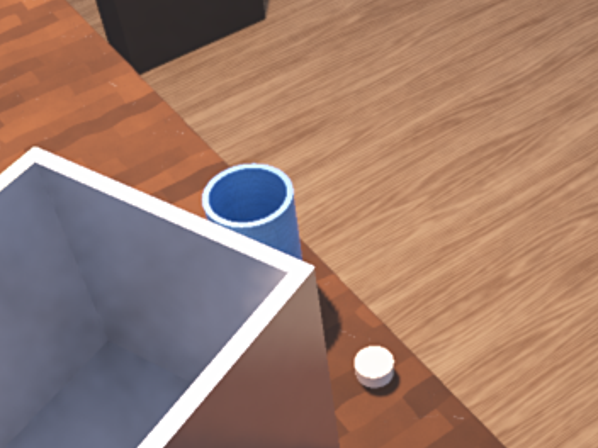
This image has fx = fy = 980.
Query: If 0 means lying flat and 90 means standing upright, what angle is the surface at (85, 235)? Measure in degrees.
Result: 90°
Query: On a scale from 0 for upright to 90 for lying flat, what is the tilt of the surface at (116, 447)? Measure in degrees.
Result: 90°
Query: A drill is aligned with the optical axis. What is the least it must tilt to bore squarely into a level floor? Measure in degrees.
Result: 45°
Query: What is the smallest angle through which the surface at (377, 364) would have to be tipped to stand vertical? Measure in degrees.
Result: 89°
